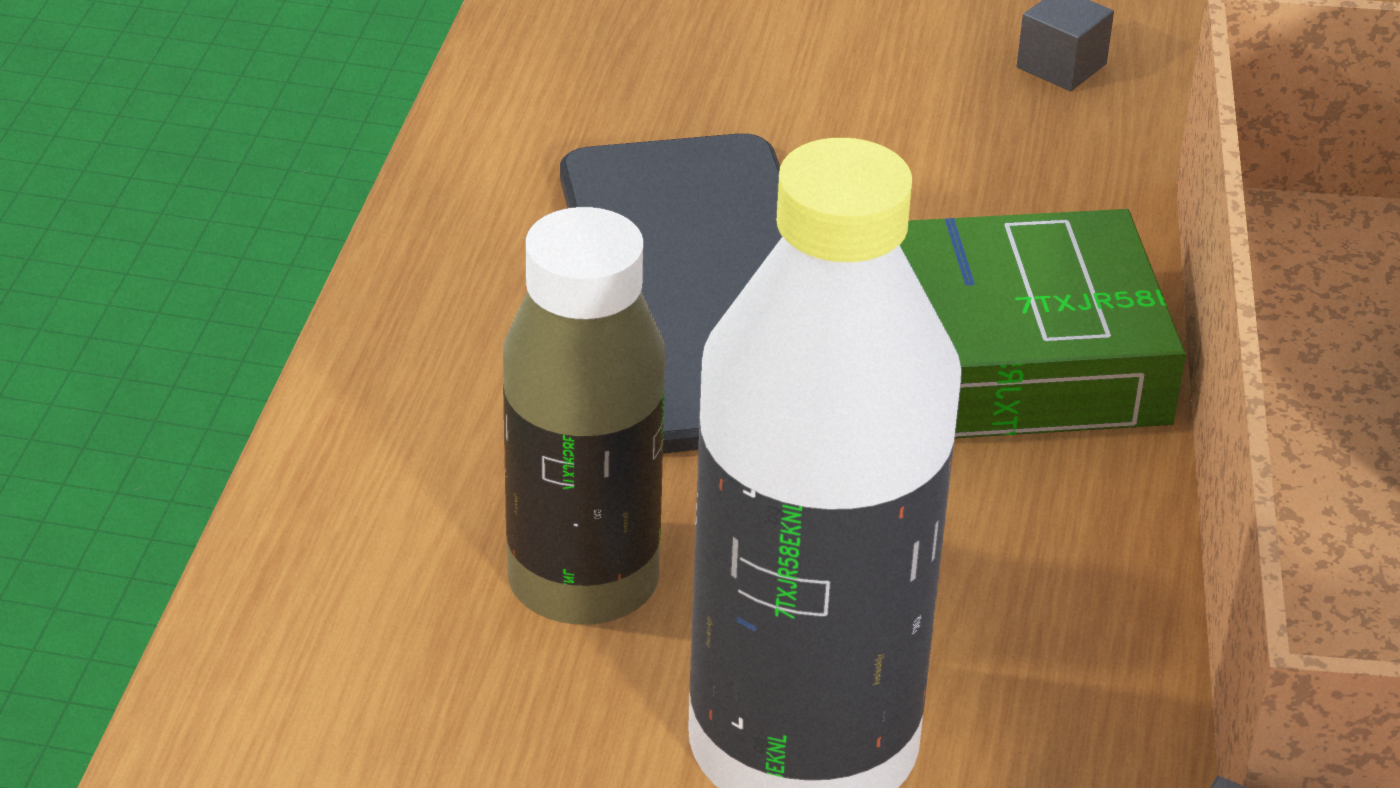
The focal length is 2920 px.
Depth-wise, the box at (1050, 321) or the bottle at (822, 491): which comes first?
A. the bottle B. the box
A. the bottle
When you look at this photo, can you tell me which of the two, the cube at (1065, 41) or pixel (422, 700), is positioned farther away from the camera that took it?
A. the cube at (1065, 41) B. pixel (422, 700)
A. the cube at (1065, 41)
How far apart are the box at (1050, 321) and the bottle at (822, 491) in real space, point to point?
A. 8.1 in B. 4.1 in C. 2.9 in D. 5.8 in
A. 8.1 in
